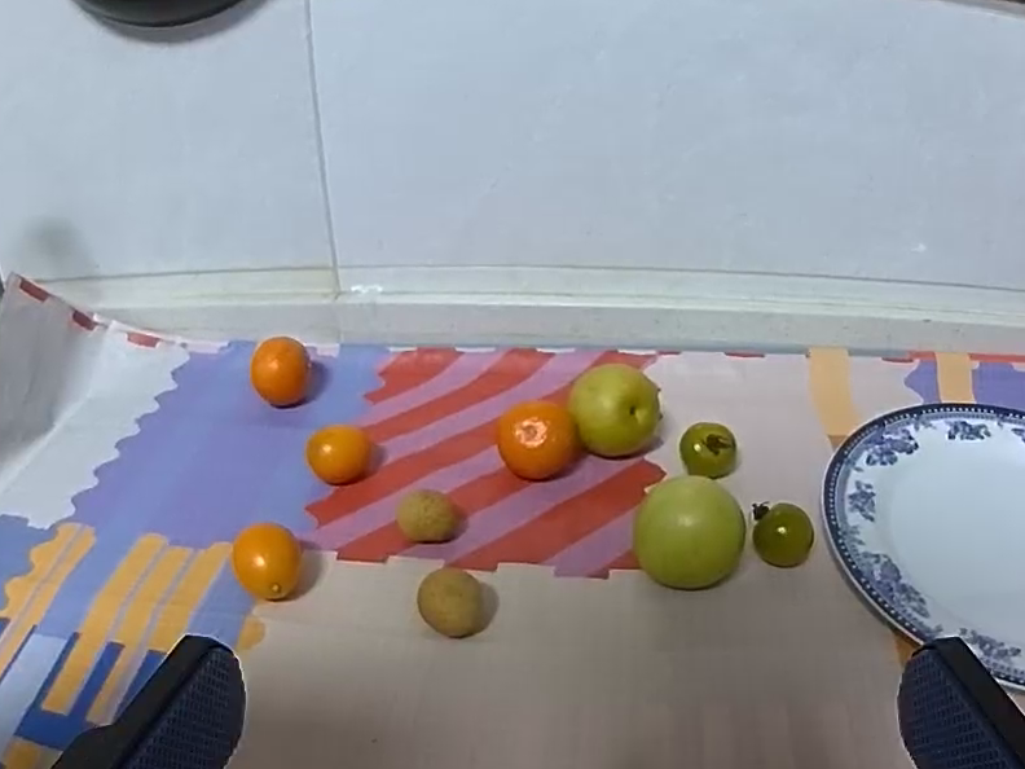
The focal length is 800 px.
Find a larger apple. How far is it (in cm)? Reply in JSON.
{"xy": [614, 404], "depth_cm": 40.6}
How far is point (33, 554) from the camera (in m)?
0.353
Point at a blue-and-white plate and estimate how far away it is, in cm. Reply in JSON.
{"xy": [1010, 532], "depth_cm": 36.2}
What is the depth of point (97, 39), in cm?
42.4
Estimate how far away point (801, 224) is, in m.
0.471
